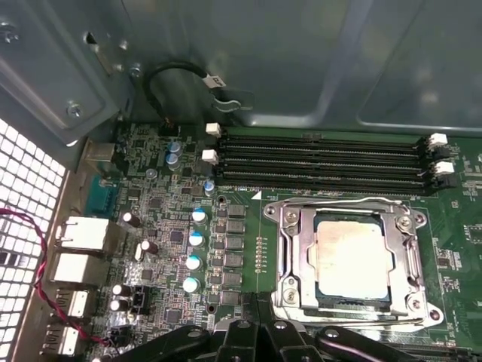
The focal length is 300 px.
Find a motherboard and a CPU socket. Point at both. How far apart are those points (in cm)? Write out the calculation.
Motherboard: pixel (174, 225), depth ≈ 19.1 cm
CPU socket: pixel (350, 260), depth ≈ 17.3 cm
Offset in the image plane ≈ 10.8 cm
Depth offset = 19.1 − 17.3 = 1.8 cm
Straight-line distance = √(offset in the image plane² + depth offset²) = √(10.8² + 1.8²) = 10.9 cm
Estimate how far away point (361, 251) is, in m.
0.175
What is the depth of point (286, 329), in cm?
10.6
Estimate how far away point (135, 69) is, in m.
0.168
